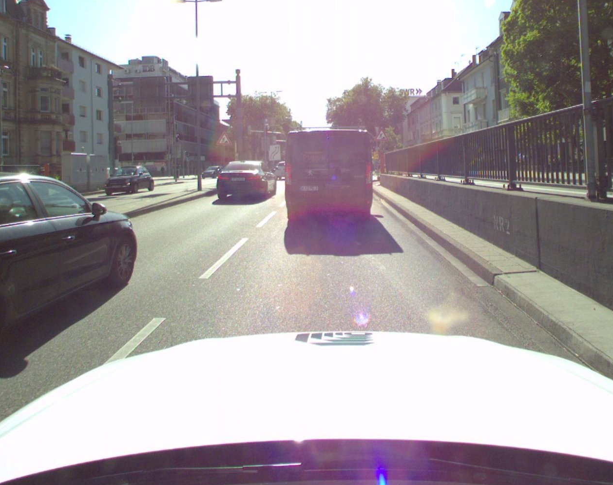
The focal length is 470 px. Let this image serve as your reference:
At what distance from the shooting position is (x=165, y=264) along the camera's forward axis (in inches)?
281

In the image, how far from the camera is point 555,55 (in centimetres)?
1852

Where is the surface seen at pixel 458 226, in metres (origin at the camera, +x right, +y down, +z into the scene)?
(2.85, -0.31, 8.79)

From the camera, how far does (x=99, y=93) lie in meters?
55.4

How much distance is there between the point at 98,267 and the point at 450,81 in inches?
2927

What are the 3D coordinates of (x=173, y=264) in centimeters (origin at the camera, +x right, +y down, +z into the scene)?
(-192, 27, 717)

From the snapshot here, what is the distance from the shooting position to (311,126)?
10.7 m

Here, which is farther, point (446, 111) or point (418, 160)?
point (446, 111)

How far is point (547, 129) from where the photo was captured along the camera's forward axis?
220 inches

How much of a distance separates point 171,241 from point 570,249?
662 centimetres

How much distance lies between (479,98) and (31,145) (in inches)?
1745

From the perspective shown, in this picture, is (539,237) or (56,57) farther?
(56,57)

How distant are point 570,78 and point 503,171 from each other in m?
15.0

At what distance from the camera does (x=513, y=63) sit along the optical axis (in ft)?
70.7

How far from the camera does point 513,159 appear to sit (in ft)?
22.3

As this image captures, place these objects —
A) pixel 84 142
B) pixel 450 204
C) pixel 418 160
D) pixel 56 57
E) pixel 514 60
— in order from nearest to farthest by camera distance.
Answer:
pixel 450 204 → pixel 418 160 → pixel 514 60 → pixel 56 57 → pixel 84 142

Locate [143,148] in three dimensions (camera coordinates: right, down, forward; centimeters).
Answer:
(-2727, -1577, 7927)

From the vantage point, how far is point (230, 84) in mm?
30059

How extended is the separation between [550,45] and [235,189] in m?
15.0

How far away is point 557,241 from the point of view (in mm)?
4965

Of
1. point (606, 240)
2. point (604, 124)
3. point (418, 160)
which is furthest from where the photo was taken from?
point (418, 160)

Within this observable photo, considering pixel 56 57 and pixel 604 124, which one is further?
pixel 56 57

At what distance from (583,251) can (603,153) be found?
40.0 inches
